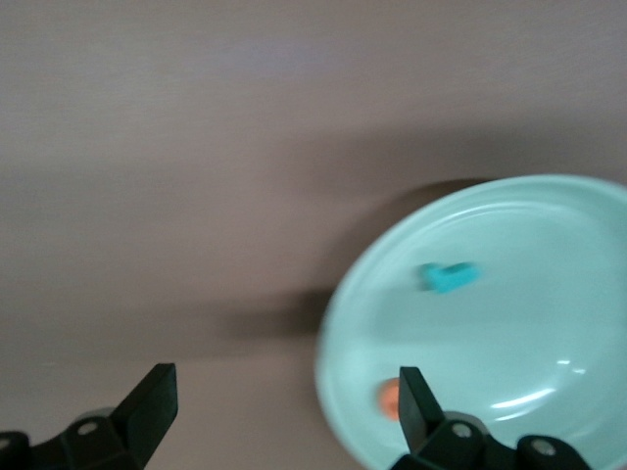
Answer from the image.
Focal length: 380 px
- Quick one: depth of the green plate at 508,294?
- 207 mm.
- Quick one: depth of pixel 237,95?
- 183 mm.
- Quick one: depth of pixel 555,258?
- 198 mm.
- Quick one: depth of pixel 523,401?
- 228 mm.
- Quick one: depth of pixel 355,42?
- 175 mm.
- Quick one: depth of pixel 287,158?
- 192 mm.
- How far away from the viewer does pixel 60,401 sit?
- 241 mm.
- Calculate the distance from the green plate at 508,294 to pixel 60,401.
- 282 mm.
